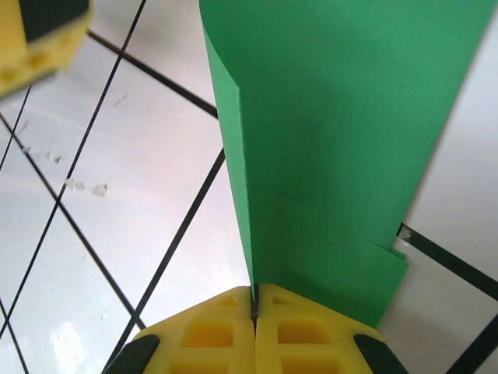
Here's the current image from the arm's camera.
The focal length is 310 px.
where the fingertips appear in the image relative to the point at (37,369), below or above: above
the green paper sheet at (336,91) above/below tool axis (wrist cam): 0.057 m up
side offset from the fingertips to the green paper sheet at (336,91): 0.026 m to the right
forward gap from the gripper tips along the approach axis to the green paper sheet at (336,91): 0.036 m
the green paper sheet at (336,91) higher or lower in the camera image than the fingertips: higher
